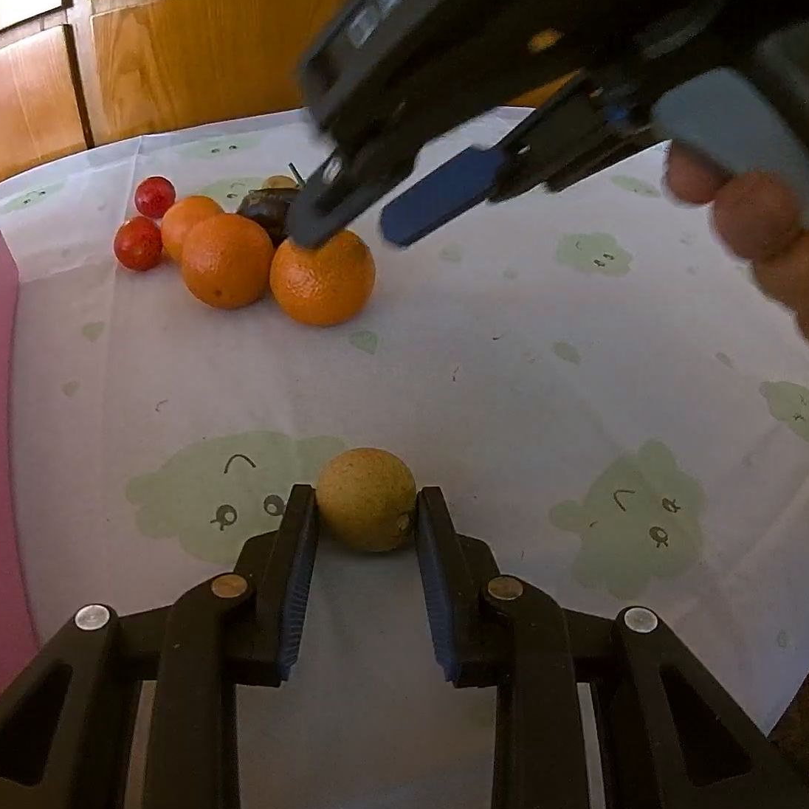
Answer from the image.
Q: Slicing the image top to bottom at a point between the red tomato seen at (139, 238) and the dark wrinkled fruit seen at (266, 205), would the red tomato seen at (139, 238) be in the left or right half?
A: Left.
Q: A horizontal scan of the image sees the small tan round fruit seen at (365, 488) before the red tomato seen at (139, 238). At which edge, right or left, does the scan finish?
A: Left.
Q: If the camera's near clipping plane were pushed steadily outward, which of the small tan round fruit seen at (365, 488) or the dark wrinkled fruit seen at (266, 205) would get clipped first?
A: The small tan round fruit.
